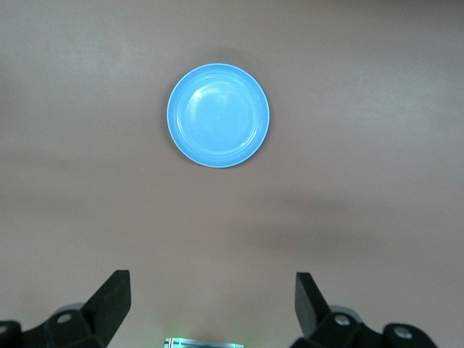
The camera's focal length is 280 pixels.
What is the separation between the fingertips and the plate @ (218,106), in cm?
44.0
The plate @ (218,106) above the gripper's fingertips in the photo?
yes
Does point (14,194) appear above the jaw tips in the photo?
yes
